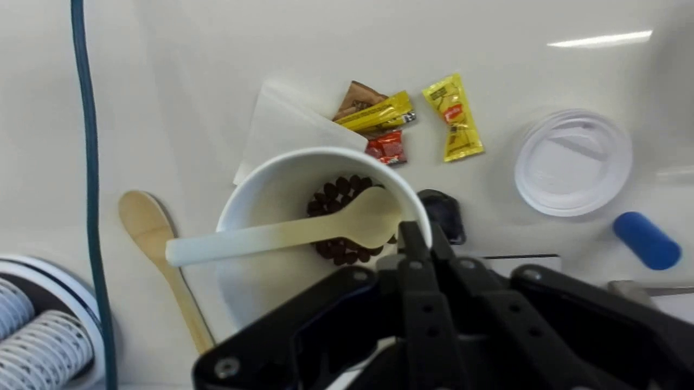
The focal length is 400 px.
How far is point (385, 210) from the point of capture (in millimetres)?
199

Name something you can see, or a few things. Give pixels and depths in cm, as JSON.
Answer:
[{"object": "pale spoon", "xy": [293, 235], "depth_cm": 18.9}, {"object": "cup", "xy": [265, 190], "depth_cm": 19.3}]

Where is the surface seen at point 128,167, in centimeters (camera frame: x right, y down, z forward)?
(-25.5, -3.5, 45.9)

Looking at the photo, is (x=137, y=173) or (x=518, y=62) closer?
(x=518, y=62)

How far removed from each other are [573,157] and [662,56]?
0.104m

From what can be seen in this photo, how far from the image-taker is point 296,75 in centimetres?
38.8

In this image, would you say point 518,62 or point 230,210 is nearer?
point 230,210

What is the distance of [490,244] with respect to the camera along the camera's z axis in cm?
42.2

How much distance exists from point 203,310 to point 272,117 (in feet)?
0.937

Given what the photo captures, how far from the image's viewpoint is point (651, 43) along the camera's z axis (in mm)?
329

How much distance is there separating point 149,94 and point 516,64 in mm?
365

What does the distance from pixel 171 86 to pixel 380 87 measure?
0.218m

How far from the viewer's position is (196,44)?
392 mm

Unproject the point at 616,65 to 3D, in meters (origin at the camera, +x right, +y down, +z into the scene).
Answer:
(0.228, -0.113, 0.339)

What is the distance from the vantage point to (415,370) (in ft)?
0.245

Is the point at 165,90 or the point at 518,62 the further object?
the point at 165,90

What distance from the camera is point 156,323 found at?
1.814 feet

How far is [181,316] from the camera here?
0.539 m
